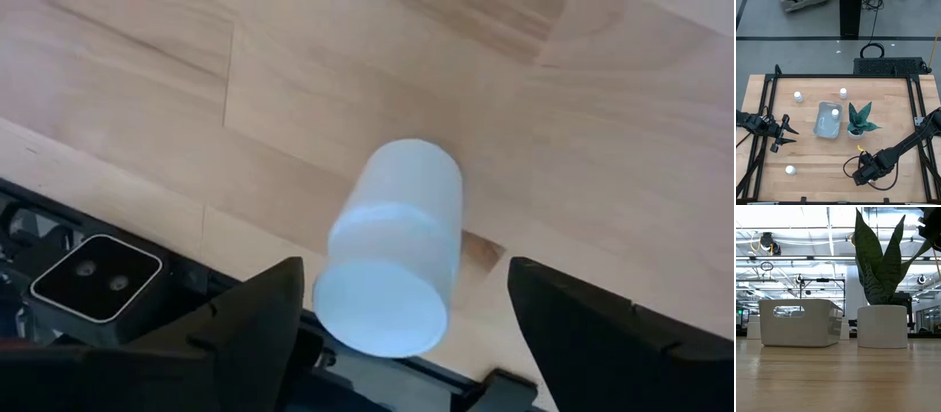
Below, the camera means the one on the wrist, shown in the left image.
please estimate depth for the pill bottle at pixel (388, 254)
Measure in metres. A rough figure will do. Approximately 0.09 metres.
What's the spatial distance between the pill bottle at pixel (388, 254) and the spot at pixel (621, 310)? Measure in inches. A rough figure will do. Approximately 2 inches.
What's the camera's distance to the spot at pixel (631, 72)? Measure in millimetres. Approximately 112 millimetres.
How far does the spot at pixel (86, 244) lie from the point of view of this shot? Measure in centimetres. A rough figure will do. Approximately 19 centimetres.
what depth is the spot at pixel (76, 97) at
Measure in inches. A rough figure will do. Approximately 7 inches.
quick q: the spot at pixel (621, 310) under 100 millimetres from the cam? Yep.
